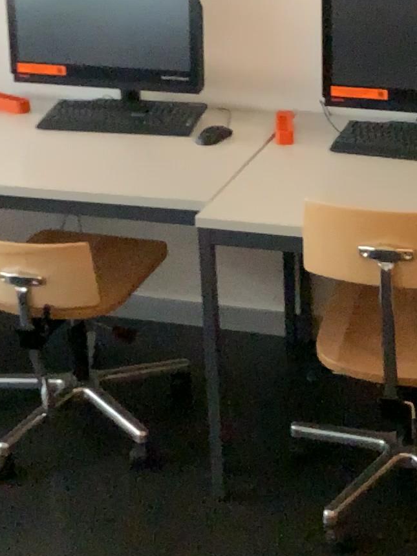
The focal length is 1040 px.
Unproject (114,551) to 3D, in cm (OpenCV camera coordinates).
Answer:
(-20, 60, 244)

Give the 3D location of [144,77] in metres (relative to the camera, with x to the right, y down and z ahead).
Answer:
(-0.18, -0.56, 2.88)

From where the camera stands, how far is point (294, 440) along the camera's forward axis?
271cm

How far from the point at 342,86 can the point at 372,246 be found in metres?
0.69

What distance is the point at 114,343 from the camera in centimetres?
321

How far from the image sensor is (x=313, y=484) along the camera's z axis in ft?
8.51

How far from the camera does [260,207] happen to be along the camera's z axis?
2.28m

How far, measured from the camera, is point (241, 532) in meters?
2.46

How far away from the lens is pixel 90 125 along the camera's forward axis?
9.60ft

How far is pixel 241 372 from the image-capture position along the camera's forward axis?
9.97 ft

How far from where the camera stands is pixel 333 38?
2.58m

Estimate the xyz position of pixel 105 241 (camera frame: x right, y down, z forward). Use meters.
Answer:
(-0.26, -0.09, 2.64)

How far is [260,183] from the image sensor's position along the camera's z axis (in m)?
2.42
